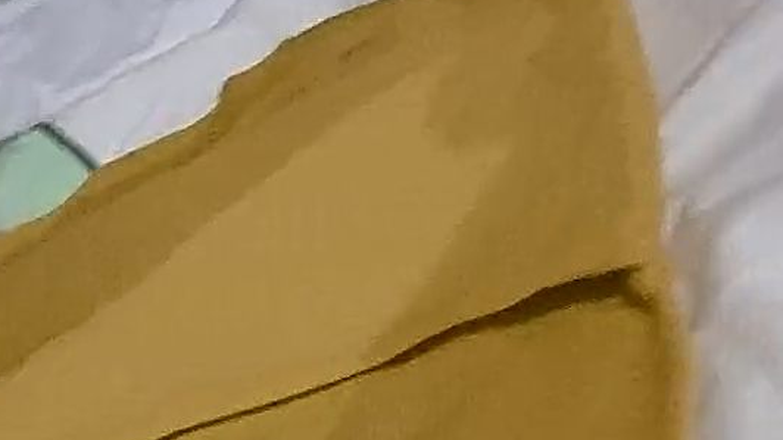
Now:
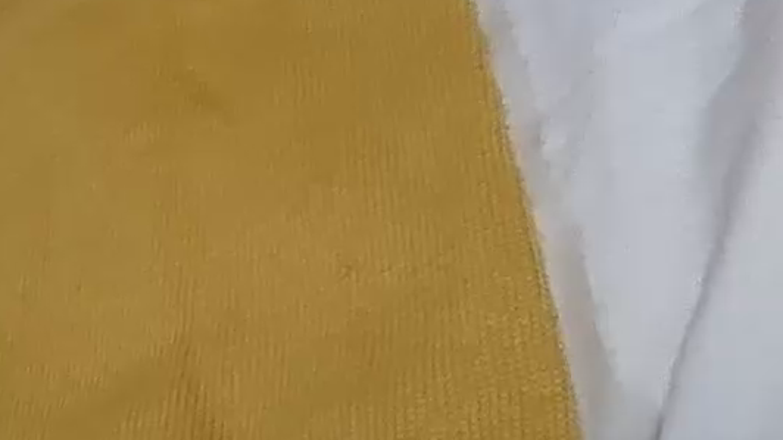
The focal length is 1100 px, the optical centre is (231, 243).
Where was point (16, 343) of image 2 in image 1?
out of view
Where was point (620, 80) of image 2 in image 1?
out of view
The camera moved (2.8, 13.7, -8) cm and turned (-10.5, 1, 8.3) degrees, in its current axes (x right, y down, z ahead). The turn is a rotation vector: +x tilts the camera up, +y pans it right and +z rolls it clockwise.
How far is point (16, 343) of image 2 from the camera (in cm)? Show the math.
In image 1: out of view, so can't triangulate
Depth ≈ 21.6 cm
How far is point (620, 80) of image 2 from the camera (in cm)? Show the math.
In image 1: out of view, so can't triangulate
Depth ≈ 15.6 cm
